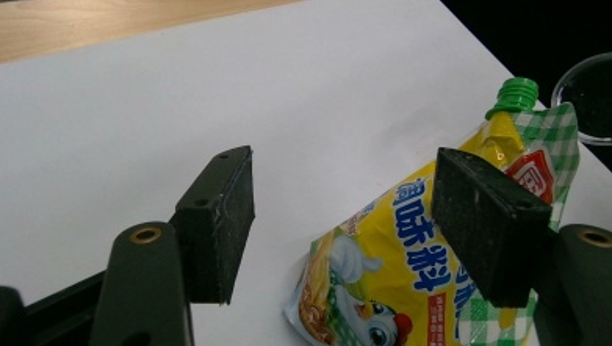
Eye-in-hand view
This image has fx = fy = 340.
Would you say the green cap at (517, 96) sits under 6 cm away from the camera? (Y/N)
N.
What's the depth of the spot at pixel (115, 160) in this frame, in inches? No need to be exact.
10 in.
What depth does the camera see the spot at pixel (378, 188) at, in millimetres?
337 mm.
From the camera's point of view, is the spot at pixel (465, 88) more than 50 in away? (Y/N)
N.
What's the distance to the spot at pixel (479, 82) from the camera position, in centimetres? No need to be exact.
51 cm.
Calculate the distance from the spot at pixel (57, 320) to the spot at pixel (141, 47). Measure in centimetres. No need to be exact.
31 cm.
